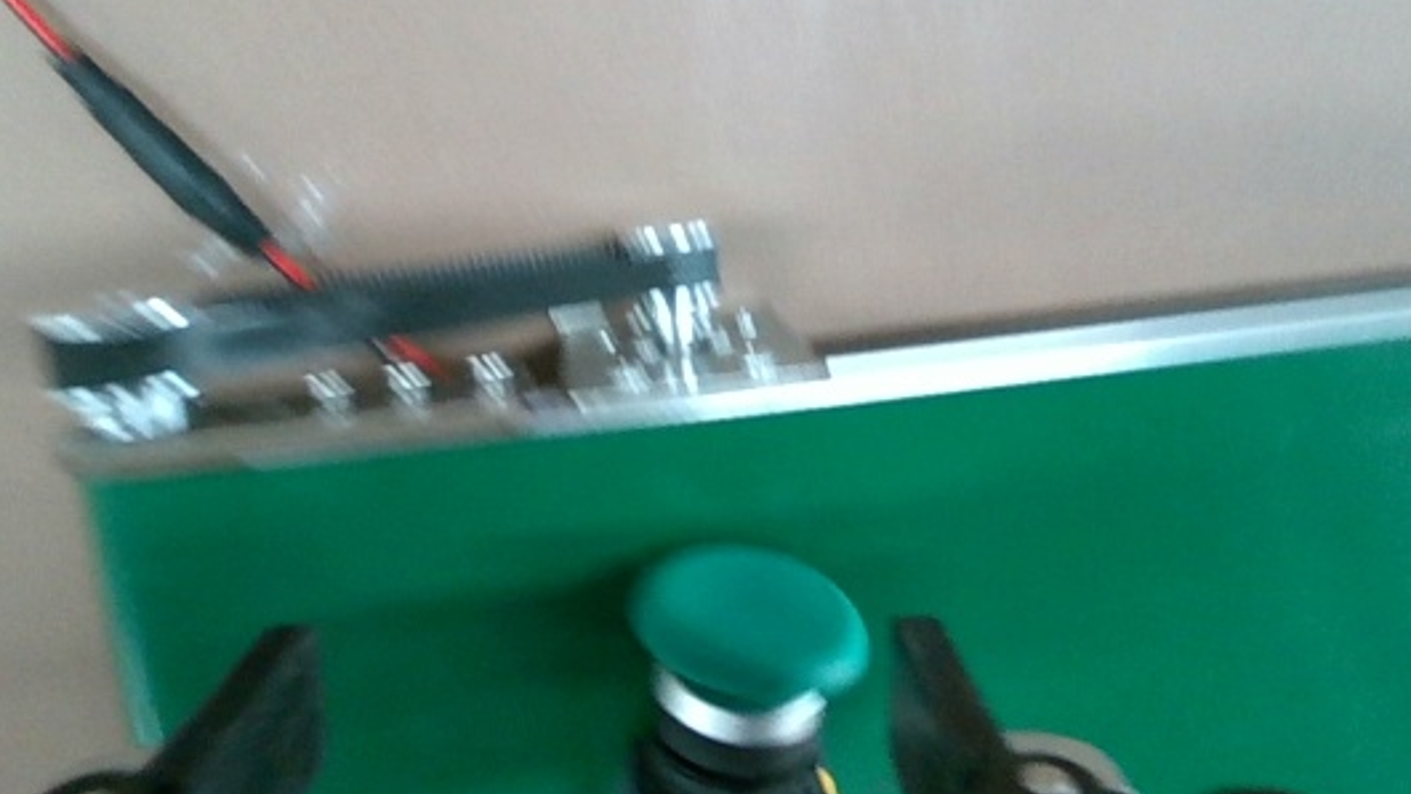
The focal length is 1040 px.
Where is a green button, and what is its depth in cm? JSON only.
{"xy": [746, 622], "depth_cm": 18.1}
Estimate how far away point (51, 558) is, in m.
0.24
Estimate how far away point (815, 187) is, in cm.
25.0
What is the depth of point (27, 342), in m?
0.23
